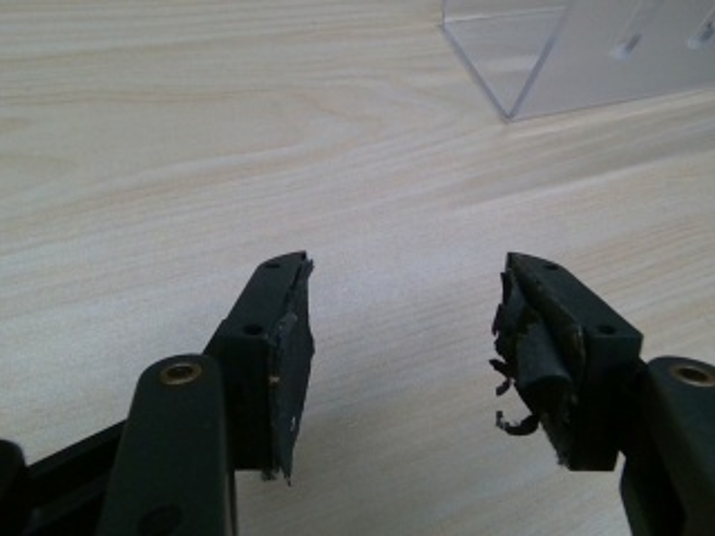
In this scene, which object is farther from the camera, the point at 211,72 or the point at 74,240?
the point at 211,72

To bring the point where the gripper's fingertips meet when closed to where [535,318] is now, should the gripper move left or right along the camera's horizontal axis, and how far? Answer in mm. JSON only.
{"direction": "right", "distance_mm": 21}

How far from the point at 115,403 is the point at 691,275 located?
0.647ft

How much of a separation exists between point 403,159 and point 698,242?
0.119 m

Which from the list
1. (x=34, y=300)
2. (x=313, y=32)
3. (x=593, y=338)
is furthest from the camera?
(x=313, y=32)

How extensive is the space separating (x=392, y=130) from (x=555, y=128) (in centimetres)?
7.2

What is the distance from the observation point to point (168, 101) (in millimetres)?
183

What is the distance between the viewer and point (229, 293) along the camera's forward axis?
149 millimetres

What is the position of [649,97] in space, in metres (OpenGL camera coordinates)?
(0.136, 0.080, -0.223)

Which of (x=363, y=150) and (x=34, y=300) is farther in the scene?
(x=363, y=150)

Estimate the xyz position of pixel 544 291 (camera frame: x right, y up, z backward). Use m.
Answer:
(0.034, -0.004, -0.087)

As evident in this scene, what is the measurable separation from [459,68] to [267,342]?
185mm

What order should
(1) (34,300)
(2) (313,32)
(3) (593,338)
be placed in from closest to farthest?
(3) (593,338) → (1) (34,300) → (2) (313,32)

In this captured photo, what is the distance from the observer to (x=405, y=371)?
0.474 ft

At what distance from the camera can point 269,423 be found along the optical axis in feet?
0.247

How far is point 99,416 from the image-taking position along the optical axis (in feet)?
0.421

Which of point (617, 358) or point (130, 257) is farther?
point (130, 257)

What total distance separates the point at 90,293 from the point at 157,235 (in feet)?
0.086

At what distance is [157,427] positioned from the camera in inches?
2.24

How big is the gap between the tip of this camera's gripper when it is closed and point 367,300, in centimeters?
4.2

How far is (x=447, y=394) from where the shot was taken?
142mm

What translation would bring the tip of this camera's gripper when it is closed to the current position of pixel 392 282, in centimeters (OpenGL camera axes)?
(0.0, 0.3, -4.5)

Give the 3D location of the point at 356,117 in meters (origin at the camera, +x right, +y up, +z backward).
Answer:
(0.000, 0.060, -0.192)

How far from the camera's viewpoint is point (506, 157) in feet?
0.633

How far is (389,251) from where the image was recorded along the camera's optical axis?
0.539 feet

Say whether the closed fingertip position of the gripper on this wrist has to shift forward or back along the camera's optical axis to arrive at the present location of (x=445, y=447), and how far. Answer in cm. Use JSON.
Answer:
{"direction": "forward", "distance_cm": 2.2}
